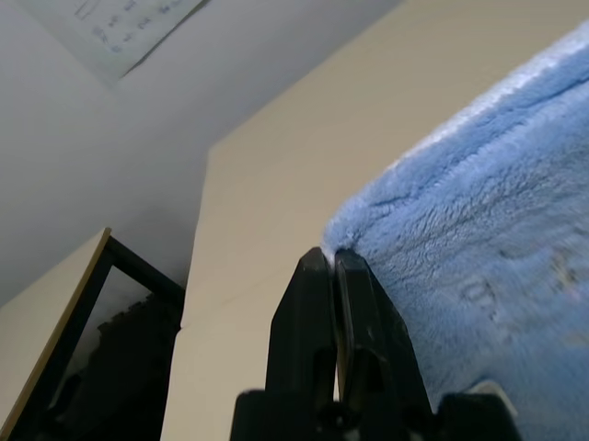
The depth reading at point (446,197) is 11.4 cm.
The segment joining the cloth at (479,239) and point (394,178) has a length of 3.8 cm.
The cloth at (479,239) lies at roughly 12.2 cm from the camera.
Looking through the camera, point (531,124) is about 11.0 cm away.
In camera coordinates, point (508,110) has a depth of 10.9 cm.
